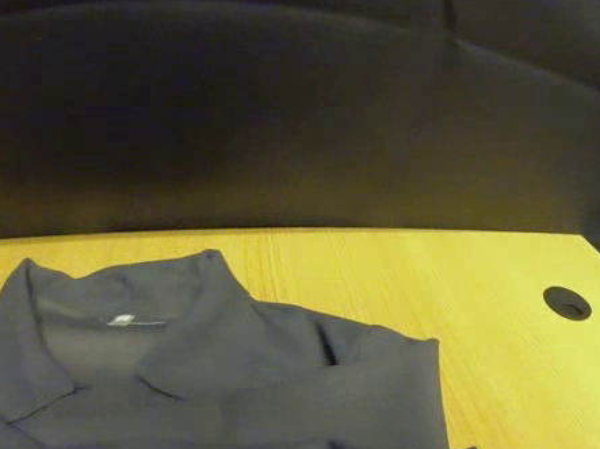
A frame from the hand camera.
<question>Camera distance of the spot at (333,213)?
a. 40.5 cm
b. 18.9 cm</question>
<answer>a</answer>
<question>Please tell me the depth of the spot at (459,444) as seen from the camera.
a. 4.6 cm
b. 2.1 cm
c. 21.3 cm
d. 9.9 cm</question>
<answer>c</answer>
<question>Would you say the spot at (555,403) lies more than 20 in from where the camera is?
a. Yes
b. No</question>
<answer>b</answer>
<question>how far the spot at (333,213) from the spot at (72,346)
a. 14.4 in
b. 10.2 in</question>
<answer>b</answer>
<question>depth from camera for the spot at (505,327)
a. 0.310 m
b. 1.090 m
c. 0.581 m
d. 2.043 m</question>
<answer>a</answer>
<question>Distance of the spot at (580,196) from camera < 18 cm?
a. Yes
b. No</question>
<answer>b</answer>
